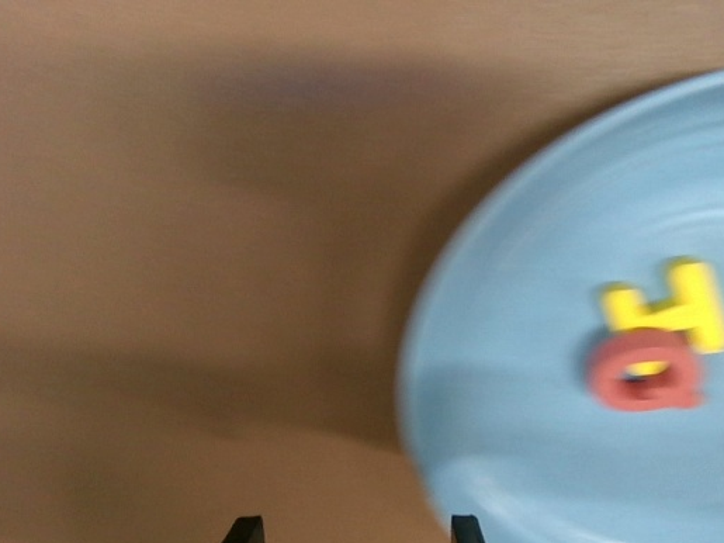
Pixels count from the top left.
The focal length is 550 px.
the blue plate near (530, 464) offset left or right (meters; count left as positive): -0.063
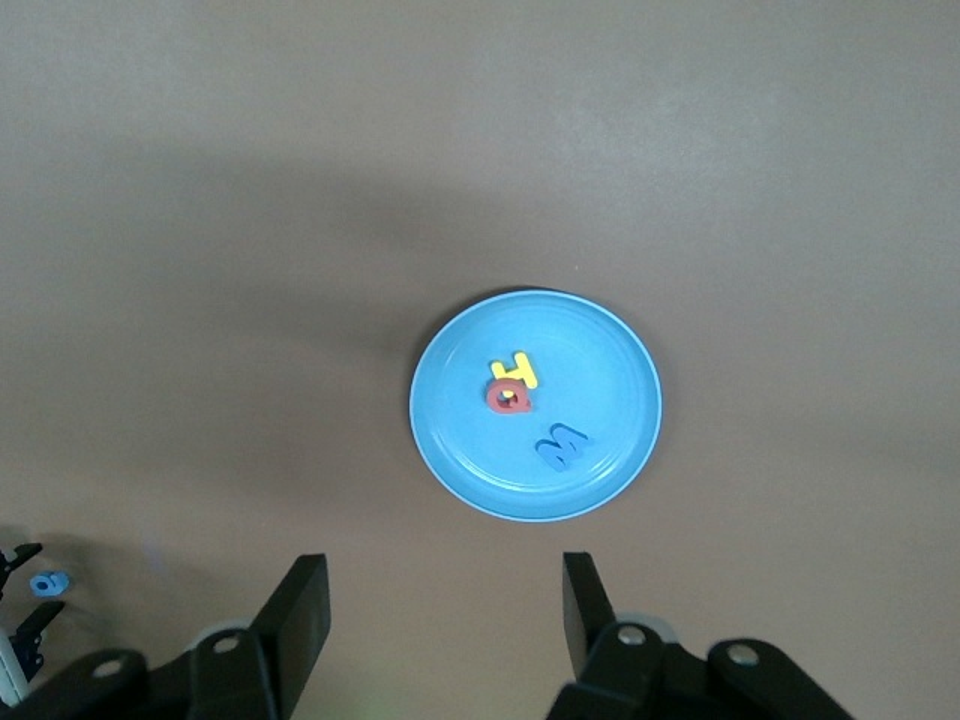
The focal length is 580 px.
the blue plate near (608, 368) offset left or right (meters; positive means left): -0.113
